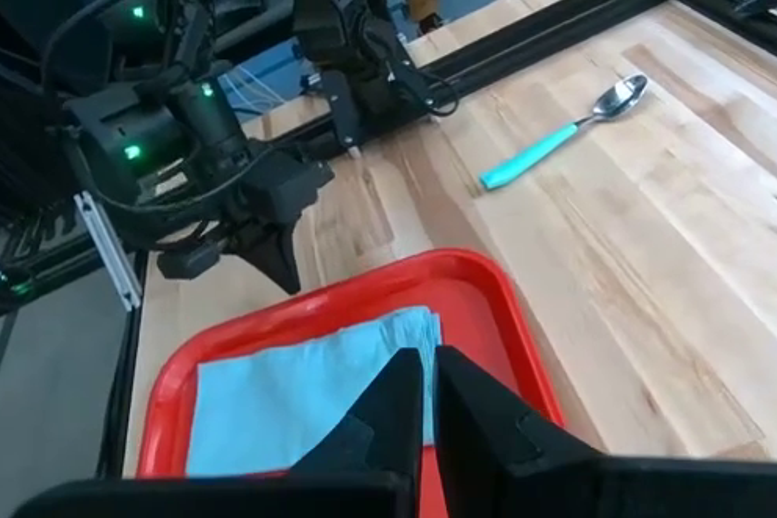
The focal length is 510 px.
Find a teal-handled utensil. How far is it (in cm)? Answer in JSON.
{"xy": [624, 96], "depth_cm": 50.1}
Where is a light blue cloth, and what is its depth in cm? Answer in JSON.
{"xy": [279, 393], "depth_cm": 45.6}
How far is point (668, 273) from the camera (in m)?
0.398
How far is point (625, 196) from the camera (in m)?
0.455
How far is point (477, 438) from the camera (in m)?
0.068
